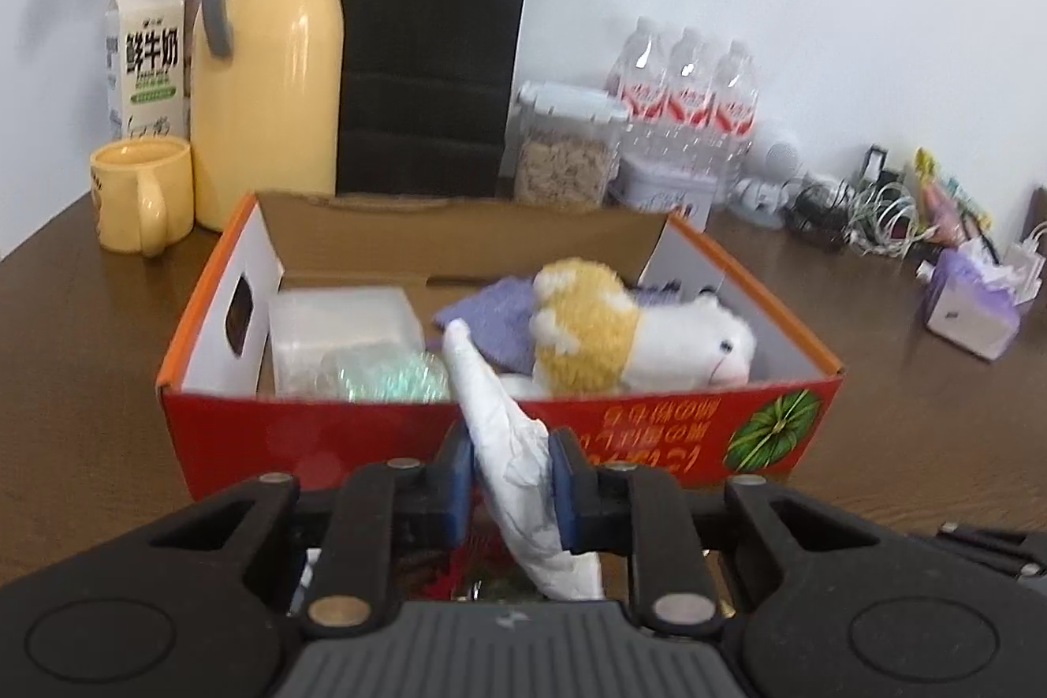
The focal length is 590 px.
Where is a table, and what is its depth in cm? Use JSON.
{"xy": [45, 367], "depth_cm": 28.2}
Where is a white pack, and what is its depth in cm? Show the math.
Position in the image: (514, 461)
Endpoints: (483, 478), (549, 452)
Size in pixels = sqrt((549 - 483)**2 + (478 - 452)**2) = 71 px
Real size ~ 1.7 cm
Depth = focal length * real size / size in pixels = 590 * 1.7 / 71 = 14.1 cm
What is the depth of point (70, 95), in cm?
61.1
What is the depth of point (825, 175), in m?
0.750
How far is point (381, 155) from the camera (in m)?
0.601
